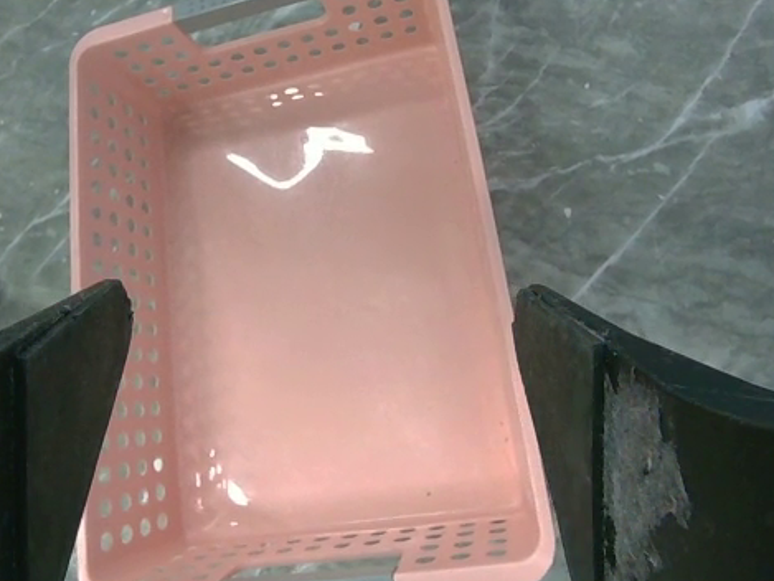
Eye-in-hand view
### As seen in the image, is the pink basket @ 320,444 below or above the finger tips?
Below

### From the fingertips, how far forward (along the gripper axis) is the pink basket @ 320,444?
5 centimeters

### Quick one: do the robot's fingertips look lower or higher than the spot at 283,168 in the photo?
Lower

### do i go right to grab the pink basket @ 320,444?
No

